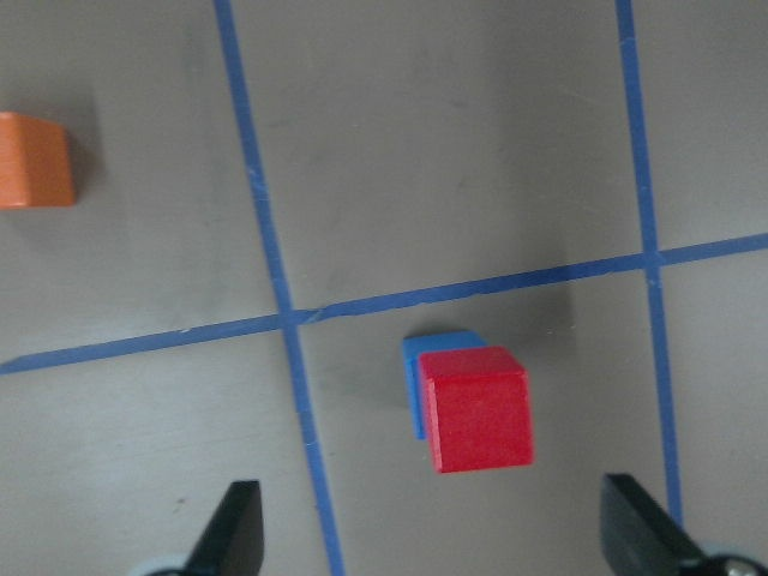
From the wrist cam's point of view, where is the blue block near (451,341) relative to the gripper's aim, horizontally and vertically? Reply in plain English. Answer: I'd say 2.7 centimeters right and 0.6 centimeters up.
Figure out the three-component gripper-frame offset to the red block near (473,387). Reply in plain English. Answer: Should be 2.8 centimeters right, 0.1 centimeters up and 10.0 centimeters forward.
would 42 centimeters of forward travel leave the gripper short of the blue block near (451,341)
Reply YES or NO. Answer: NO.
